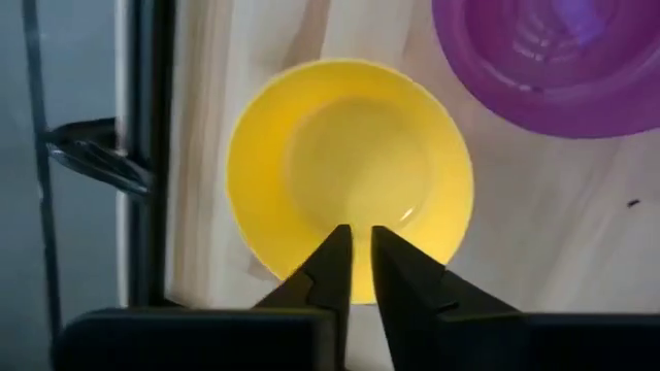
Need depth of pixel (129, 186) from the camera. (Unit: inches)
Somewhere near 8.7 in.

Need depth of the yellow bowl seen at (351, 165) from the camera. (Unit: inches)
Somewhere near 7.9 in.

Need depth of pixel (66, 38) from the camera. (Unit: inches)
Somewhere near 10.3 in.

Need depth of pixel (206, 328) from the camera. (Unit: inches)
Somewhere near 1.4 in.

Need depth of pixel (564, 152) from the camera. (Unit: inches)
Somewhere near 6.7 in.

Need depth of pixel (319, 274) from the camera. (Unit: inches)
Somewhere near 2.8 in.

